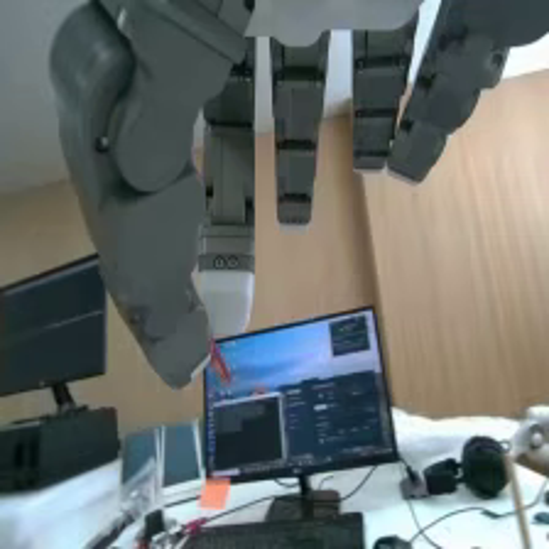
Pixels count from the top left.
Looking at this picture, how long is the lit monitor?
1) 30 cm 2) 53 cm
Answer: 2
